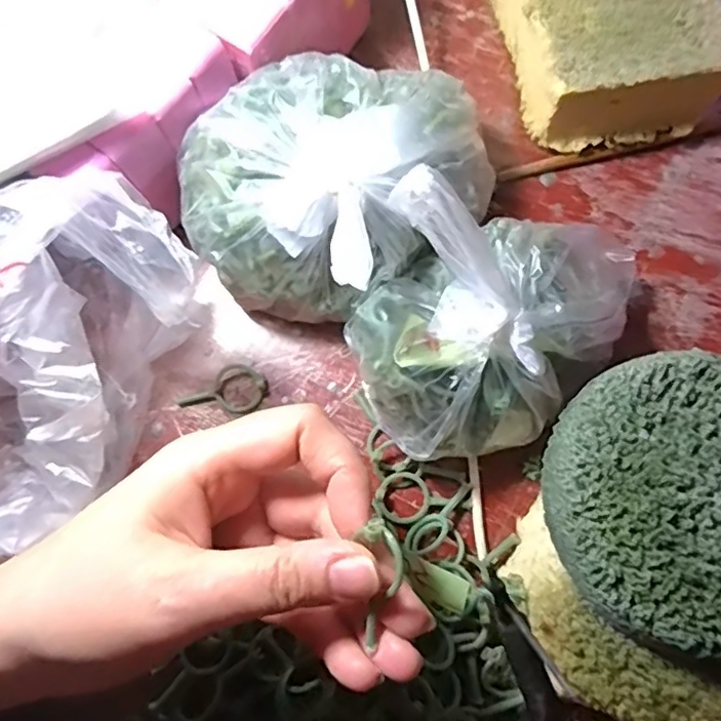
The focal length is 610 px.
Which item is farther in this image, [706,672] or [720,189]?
[720,189]

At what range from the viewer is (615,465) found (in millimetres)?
210

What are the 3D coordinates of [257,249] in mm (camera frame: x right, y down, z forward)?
(-40, -44, 244)

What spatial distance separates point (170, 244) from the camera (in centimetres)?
21.9

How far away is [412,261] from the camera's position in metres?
0.263

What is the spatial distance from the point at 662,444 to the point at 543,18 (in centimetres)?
19.9

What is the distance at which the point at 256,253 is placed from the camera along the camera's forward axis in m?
0.245

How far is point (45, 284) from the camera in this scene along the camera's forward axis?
0.725 feet

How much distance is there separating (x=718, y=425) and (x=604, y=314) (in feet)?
0.189

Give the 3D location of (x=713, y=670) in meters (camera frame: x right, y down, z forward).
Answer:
(0.126, 0.110, 0.212)

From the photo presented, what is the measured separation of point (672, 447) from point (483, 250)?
0.314ft

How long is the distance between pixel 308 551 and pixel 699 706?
152mm

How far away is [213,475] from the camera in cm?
19.9

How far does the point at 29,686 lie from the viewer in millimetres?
200

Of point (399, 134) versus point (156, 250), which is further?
point (399, 134)

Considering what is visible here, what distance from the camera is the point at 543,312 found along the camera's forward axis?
0.221 m

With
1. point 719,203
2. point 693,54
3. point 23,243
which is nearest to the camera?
point 23,243

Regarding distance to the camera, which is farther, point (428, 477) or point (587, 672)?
point (428, 477)

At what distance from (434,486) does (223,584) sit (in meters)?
0.115

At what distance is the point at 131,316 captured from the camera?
26.9cm

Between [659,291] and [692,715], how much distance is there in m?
0.178

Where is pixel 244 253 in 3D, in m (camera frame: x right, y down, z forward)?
(-0.046, -0.043, 0.246)

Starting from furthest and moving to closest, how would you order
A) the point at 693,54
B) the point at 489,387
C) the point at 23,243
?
the point at 693,54
the point at 489,387
the point at 23,243
